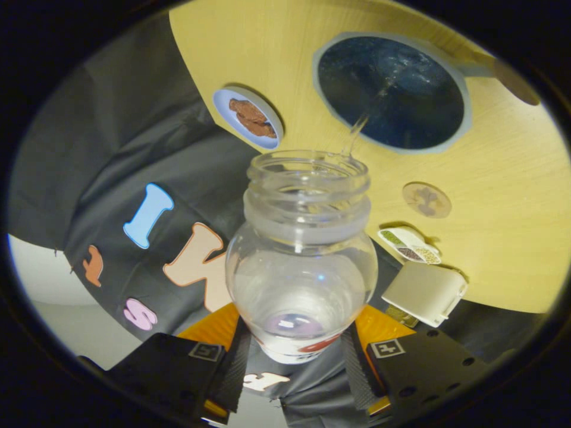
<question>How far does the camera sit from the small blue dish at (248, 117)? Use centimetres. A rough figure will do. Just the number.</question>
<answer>38</answer>
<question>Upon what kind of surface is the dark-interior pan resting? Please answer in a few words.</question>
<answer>A light yellow wood-like surface</answer>
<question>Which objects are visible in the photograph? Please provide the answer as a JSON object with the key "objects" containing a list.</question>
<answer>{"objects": ["clear jar", "pan with a dark interior", "oval dish with brown contents", "letter-shaped cutouts", "round tan disc", "white box-like object", "dark cloth", "gripper jaws"]}</answer>
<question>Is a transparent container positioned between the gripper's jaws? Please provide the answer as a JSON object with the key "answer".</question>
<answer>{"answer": "yes"}</answer>
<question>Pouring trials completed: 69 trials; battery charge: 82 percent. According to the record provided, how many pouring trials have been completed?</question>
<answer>A total of 69 pouring trials have been completed.</answer>
